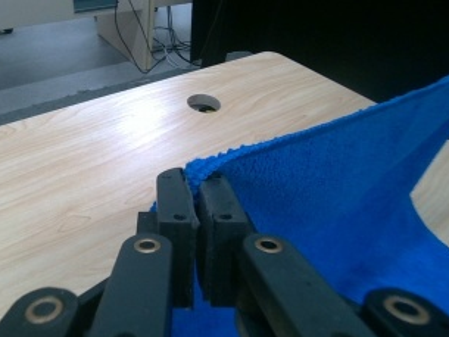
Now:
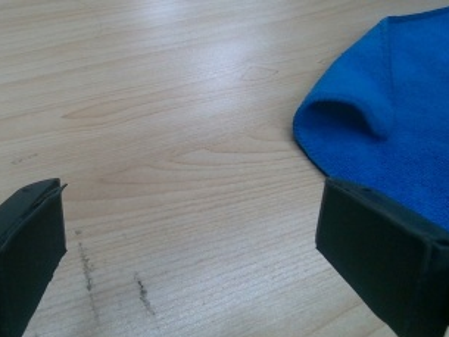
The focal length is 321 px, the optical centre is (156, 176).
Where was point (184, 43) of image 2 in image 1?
[19, 199]
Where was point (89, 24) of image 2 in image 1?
out of view
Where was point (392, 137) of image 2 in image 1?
hidden
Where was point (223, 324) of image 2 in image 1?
out of view
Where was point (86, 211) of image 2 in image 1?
out of view
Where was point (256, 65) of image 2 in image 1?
[74, 214]
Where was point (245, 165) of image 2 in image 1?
hidden
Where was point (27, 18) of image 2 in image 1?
out of view
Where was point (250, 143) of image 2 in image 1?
hidden
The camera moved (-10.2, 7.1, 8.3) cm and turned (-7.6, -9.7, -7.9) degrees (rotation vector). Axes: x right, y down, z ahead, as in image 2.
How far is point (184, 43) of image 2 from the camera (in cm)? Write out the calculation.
Match in image 1: (19, 199)
Lens distortion: small
Corrected for the turn = (19, 199) rotated by (7.6, 9.7, 7.9) degrees = (80, 142)
Parallax in x = 80 - 184 = -104 px
Pixels from centre = 80 - 156 = -76 px
Depth = (focal length * move right - pixels from centre * move ahead) / parallax = (321 * (-10.2) - (-76) * 8.3) / (-104) = (-3274.2 - (-630.8)) / (-104) = -2643.4 / (-104) = 25.4 cm
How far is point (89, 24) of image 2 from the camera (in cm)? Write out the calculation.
Match in image 1: out of view, so can't triangulate
Estimated depth: about 26.5 cm
